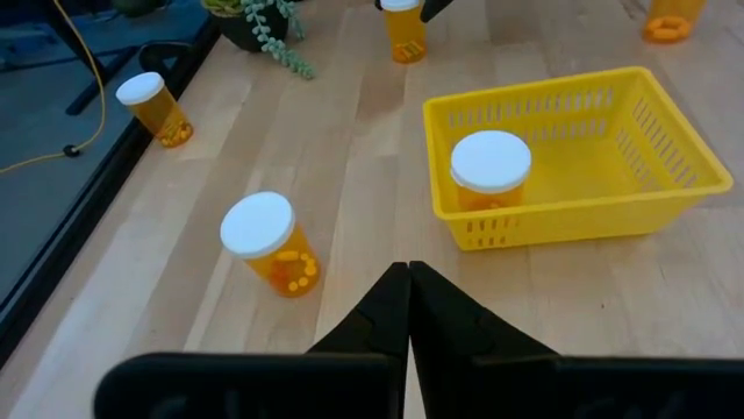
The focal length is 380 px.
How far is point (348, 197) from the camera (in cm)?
31.6
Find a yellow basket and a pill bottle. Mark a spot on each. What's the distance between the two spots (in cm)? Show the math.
Yellow basket: at (626, 167), depth ≈ 26.8 cm
Pill bottle: at (262, 234), depth ≈ 21.8 cm
Offset in the image plane ≈ 25.0 cm
Depth offset = 26.8 − 21.8 = 5.0 cm
Straight-line distance = √(offset in the image plane² + depth offset²) = √(25.0² + 5.0²) = 25.5 cm
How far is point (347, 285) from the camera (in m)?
0.263
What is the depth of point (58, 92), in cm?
250.1
